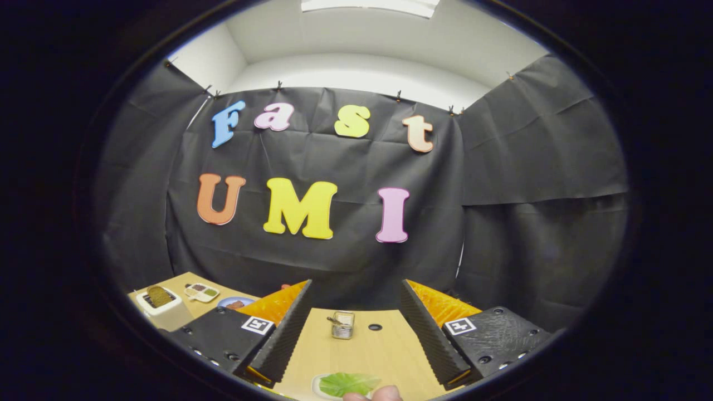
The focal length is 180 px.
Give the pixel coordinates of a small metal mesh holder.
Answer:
[342, 324]

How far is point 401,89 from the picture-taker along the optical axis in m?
1.01

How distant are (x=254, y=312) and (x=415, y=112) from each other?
1.28 meters

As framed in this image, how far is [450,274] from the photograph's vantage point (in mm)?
886

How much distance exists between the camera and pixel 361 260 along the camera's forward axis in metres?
0.88

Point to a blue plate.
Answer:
[225,302]

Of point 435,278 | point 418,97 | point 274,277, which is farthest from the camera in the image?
point 418,97

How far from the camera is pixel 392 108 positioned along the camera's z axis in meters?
0.99

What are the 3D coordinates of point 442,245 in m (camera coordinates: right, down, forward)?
(0.458, 0.268, 0.923)

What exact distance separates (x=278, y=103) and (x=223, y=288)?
1.30m

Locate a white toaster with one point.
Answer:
(167, 313)

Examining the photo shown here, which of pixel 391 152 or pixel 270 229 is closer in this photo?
pixel 270 229

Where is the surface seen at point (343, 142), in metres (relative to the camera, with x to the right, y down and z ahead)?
(-0.101, -0.387, 0.935)

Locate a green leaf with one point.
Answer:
(347, 384)

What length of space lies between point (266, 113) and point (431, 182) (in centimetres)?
112.4

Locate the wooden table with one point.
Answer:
(384,350)

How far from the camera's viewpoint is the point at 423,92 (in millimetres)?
1026

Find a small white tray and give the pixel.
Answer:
(316, 384)

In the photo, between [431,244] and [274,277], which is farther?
[431,244]

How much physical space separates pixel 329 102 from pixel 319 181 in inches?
23.16

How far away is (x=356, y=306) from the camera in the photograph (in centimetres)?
85.3

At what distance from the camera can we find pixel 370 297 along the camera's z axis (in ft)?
2.87

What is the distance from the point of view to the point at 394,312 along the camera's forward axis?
2.332ft
